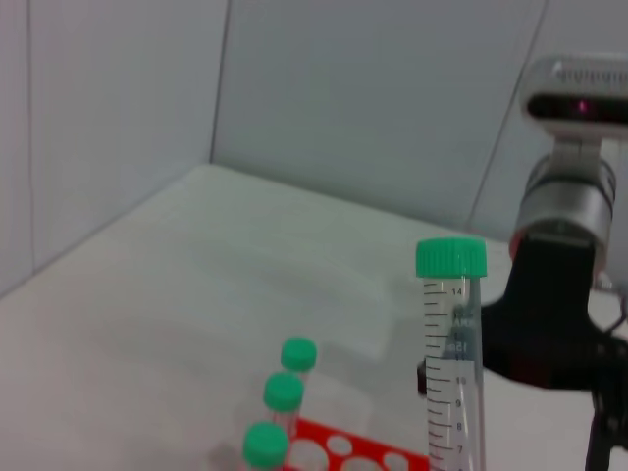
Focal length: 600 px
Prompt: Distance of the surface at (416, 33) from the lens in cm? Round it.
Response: 75

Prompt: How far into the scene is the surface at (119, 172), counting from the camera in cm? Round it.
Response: 65

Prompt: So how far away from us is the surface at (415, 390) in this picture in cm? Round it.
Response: 52

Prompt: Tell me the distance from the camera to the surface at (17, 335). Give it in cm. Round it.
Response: 48

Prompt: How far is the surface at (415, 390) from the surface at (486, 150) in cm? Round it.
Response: 40

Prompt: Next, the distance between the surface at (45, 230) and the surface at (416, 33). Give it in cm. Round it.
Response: 49

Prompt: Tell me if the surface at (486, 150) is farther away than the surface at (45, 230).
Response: Yes.

